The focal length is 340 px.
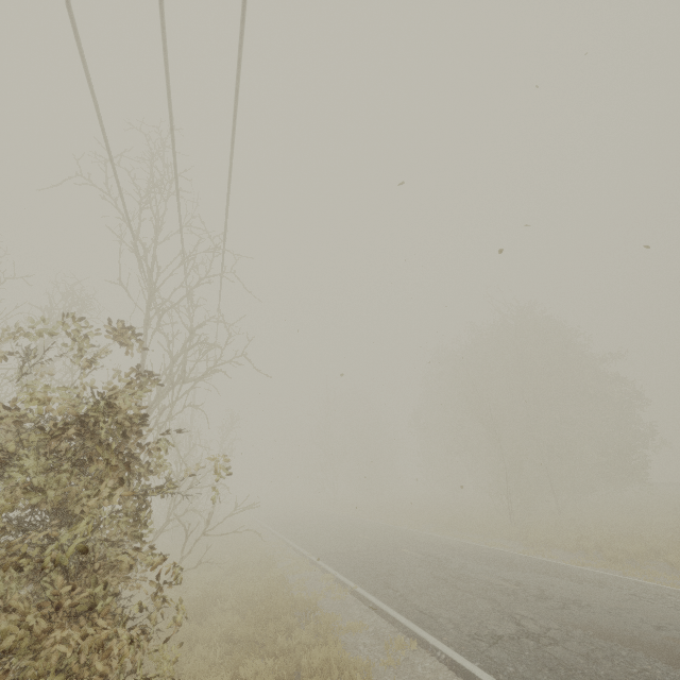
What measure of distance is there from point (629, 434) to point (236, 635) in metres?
29.6

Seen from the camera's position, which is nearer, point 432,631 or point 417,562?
point 432,631

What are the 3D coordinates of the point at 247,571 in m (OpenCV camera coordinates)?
(-3.42, 8.50, 12.50)

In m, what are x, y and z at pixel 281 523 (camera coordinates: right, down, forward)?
(-4.72, 14.66, 27.20)

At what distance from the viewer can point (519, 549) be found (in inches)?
589

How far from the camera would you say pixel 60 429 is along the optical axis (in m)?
3.22

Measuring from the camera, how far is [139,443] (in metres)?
4.01

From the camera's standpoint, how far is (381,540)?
687 inches

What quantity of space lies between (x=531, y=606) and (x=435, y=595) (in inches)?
96.2

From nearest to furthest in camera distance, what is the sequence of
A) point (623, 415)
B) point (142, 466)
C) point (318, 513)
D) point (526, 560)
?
point (142, 466)
point (526, 560)
point (623, 415)
point (318, 513)

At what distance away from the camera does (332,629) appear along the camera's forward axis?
7.66 metres

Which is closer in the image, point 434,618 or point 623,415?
point 434,618

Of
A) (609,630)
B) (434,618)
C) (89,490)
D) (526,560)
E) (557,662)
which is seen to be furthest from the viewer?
(526,560)

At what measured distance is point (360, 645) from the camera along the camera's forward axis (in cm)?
752

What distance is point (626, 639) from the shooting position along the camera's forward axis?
650 cm

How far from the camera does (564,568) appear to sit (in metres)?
11.2

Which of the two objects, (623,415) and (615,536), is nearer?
(615,536)

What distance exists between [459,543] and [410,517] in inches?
397

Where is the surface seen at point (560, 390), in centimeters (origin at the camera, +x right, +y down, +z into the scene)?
(1807, 414, 2786)

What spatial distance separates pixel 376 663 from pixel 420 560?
704cm

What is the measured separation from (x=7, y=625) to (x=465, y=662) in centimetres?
720

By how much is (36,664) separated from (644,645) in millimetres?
9252
